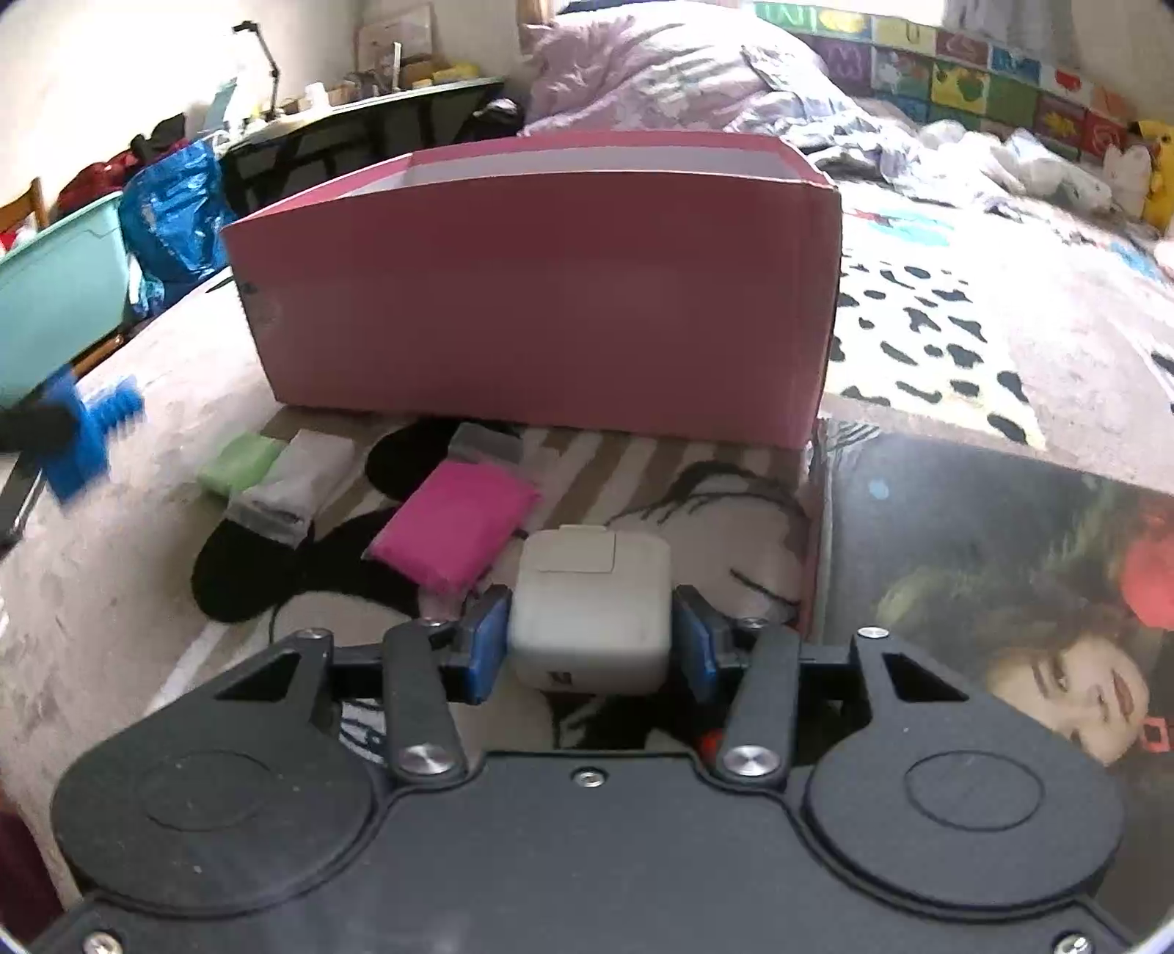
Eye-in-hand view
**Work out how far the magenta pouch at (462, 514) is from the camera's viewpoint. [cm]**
18.9

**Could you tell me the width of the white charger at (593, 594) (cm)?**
3.6

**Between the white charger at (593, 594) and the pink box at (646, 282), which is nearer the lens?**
white charger

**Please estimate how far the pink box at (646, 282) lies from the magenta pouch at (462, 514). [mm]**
104

